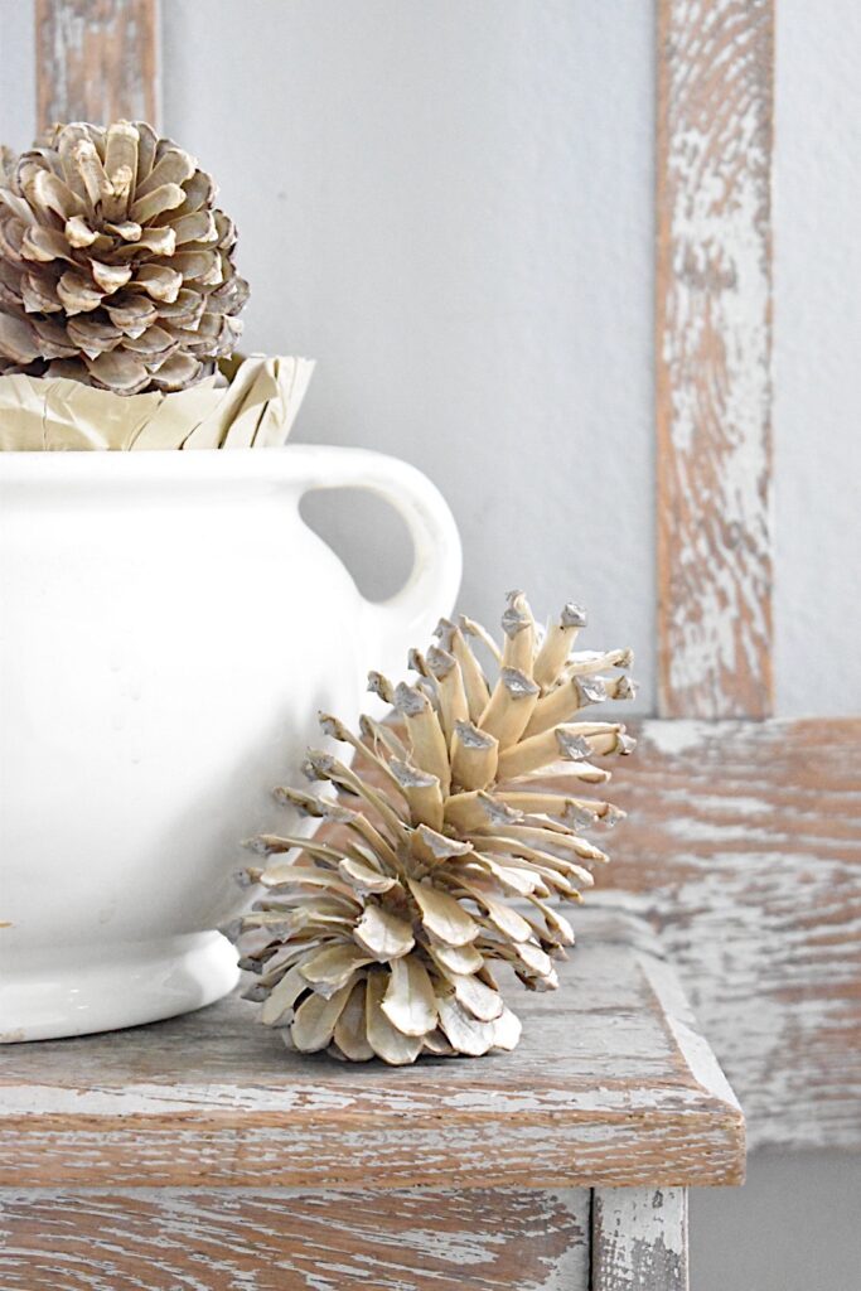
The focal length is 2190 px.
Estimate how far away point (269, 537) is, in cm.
52.5
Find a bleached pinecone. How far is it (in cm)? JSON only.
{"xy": [439, 849], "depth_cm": 49.5}
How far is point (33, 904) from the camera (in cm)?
50.7
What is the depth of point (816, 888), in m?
0.646
